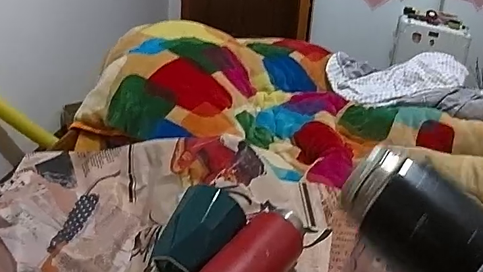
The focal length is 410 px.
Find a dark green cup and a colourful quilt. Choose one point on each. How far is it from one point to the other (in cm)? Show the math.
Dark green cup: pixel (198, 233), depth: about 36.9 cm
Colourful quilt: pixel (260, 98), depth: about 99.5 cm
Gap across the image: about 24.8 cm
Depth gap = 99.5 - 36.9 = 62.6 cm
Straight-line distance = sqrt(gap across the image^2 + depth gap^2) = sqrt(24.8^2 + 62.6^2) = 67.3 cm
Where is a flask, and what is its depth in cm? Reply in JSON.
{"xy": [445, 236], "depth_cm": 17.7}
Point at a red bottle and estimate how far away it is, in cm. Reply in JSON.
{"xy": [247, 269], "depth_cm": 34.1}
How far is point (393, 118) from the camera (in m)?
0.879
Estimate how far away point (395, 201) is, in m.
0.190
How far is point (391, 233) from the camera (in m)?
0.191
